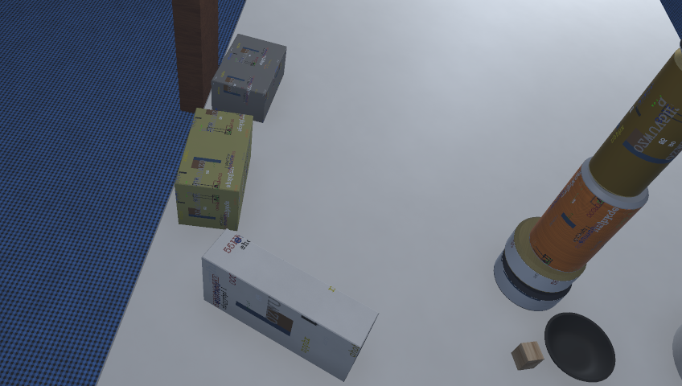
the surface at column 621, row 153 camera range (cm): 47
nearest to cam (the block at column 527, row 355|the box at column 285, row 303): box
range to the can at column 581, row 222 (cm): 52
